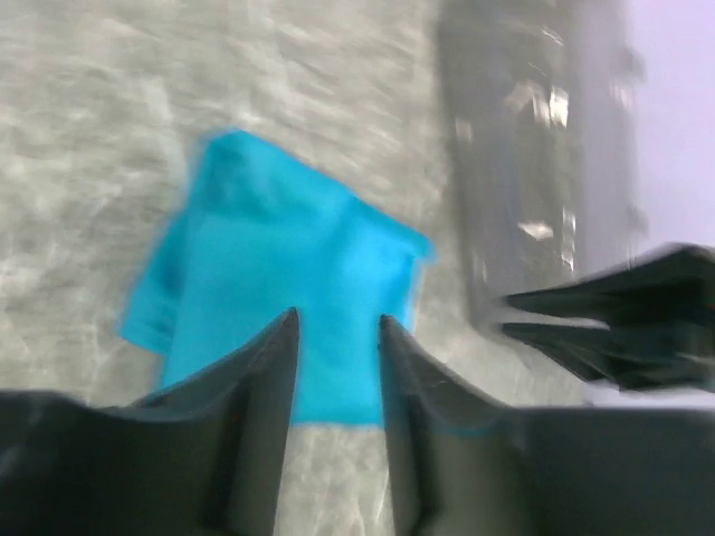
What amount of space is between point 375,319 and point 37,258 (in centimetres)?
25.7

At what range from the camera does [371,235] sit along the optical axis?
15.72 inches

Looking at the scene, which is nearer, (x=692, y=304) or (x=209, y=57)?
(x=692, y=304)

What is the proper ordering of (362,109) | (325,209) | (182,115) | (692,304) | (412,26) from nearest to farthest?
(692,304) < (182,115) < (325,209) < (362,109) < (412,26)

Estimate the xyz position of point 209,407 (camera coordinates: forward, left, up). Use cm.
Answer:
(7.0, 2.4, -2.2)

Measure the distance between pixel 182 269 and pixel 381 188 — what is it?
205mm

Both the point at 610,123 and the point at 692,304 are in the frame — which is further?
the point at 610,123

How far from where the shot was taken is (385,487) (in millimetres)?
459

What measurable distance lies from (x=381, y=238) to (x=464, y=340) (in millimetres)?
197

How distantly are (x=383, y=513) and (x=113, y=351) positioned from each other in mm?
329

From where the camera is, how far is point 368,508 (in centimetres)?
44.5

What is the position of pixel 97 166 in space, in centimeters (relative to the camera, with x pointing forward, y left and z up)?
(27.1, 16.1, 6.5)

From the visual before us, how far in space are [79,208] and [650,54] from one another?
75.3 centimetres

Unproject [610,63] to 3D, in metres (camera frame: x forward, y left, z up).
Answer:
(0.658, -0.388, 0.317)

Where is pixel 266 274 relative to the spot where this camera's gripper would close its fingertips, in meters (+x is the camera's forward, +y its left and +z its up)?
(0.185, 0.062, 0.015)

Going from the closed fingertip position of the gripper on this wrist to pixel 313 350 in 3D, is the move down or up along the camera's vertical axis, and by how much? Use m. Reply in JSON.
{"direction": "down", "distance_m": 0.048}

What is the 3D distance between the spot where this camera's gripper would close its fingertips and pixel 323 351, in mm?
228

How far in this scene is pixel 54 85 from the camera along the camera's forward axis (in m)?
0.253

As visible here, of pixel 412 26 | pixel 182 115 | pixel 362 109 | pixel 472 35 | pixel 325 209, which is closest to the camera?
pixel 182 115

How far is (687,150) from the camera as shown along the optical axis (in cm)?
61.9

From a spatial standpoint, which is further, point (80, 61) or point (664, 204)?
point (664, 204)

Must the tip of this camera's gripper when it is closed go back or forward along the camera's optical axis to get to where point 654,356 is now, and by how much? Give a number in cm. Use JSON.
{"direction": "forward", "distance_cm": 8.4}

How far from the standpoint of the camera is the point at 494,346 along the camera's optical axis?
57.0 cm

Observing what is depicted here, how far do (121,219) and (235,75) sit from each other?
13.4 centimetres

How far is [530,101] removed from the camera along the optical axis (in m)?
0.570

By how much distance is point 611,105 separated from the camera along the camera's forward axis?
67.8cm

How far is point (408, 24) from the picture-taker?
0.428 m
